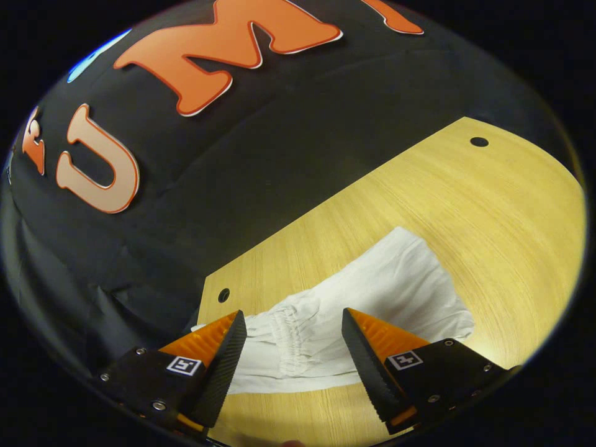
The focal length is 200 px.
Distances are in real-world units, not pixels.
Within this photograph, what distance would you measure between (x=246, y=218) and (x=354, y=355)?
442 millimetres

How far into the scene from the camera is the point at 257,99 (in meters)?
0.284

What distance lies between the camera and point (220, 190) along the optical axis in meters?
0.410

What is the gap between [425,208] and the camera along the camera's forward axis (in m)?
0.320

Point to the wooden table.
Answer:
[496, 205]

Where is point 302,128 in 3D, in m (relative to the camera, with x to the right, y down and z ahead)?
(0.010, -0.210, 0.349)

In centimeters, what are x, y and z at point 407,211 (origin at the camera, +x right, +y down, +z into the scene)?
(21.4, -2.8, 34.6)

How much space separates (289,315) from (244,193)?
0.304m

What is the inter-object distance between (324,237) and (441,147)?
15.93 inches

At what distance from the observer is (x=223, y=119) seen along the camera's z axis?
297mm

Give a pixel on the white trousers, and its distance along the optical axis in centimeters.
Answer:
(360,304), 25.2 centimeters

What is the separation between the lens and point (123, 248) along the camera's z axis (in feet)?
1.488

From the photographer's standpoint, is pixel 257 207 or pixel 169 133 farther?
pixel 257 207

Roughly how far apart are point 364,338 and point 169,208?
1.572ft

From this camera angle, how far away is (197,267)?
1.920 ft

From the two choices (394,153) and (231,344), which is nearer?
(231,344)

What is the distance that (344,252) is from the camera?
381mm

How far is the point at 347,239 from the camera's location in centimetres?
39.8

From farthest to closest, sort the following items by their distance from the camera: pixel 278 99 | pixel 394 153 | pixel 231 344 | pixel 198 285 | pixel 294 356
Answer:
1. pixel 198 285
2. pixel 394 153
3. pixel 278 99
4. pixel 294 356
5. pixel 231 344
